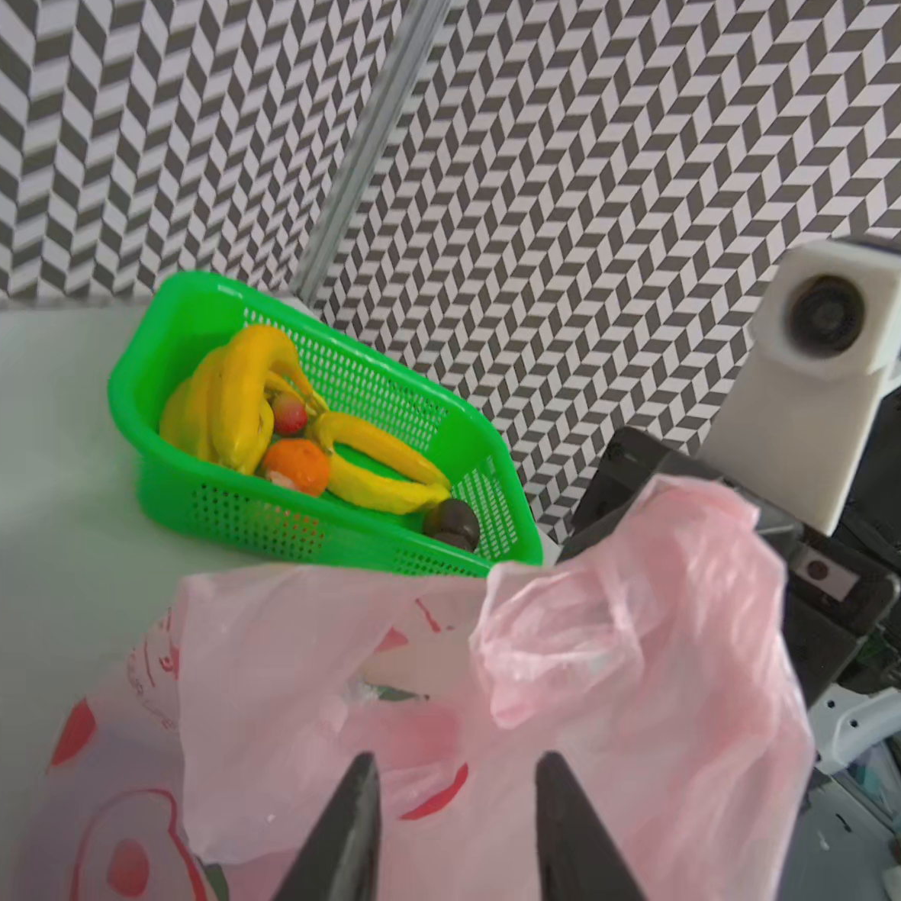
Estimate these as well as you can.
Prompt: Is the tool tip left of the green basket near (x=211, y=502)? (Y/N)
Response: N.

Prompt: Test item: indicate whether the orange near (x=297, y=467) is located left or right of the gripper.
Response: Left.

Prompt: Is the gripper pointing at the pink plastic bag near (x=618, y=658) tightly enough, meaning within 0.9 in? (Y/N)
Response: N.

Prompt: how far do I still have to push forward to be even with the green basket near (x=211, y=502)
A rough figure will do.
Response: 10 in.

